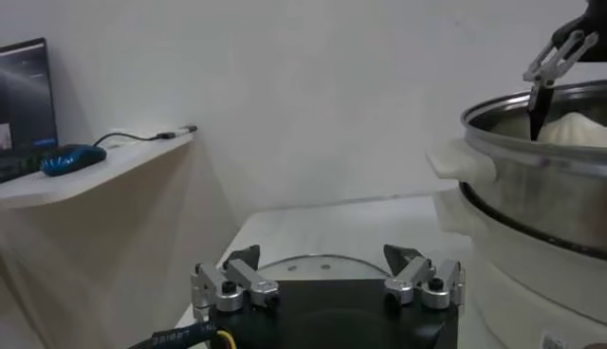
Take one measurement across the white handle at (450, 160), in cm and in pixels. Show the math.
Actual size ≈ 5.5 cm
Edges: (428, 160), (492, 160)
Size in the image = 492 - 428 = 64 px
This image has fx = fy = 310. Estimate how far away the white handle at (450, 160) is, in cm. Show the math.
Distance from the camera = focal length · actual size / size in the image = 310 · 5.5 / 64 = 26.6 cm
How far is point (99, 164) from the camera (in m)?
0.500
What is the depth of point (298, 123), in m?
0.660
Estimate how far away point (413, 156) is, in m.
0.642
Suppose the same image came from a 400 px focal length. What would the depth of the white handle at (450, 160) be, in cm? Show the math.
Distance from the camera = focal length · actual size / size in the image = 400 · 5.5 / 64 = 34.4 cm
